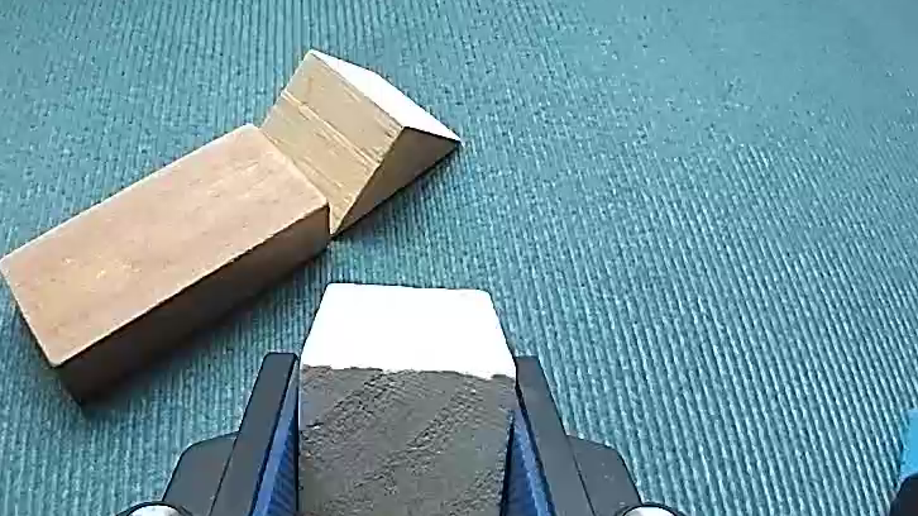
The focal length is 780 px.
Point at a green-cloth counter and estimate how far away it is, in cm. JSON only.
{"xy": [648, 24], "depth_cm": 21.0}
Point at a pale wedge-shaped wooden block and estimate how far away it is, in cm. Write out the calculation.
Position in the image: (331, 146)
Edge pixels: (304, 59), (398, 189)
Apparent size = √((398 - 304)² + (189 - 59)²) = 160 px
Actual size ≈ 3.4 cm
Distance = focal length × actual size / apparent size = 780 × 3.4 / 160 = 16.6 cm
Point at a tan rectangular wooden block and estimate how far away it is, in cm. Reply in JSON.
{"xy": [168, 261], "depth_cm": 13.5}
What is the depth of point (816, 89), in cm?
19.7
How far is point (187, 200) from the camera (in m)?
0.143
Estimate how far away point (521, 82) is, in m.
0.191
